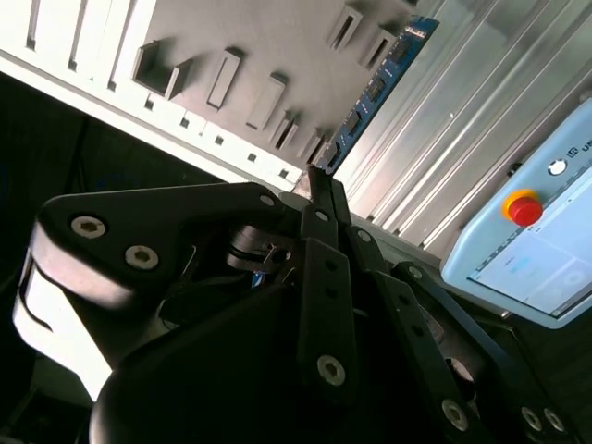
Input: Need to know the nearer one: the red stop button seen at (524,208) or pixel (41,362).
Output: It looks like the red stop button seen at (524,208) is nearer.
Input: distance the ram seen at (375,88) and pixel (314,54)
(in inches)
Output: About 7.9 in, straight-line.
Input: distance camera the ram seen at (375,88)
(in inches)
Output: Approximately 6.5 in.
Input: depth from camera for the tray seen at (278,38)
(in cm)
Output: About 33.4 cm.
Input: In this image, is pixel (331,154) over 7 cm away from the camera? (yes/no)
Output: yes
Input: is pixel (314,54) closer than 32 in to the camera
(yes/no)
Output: yes
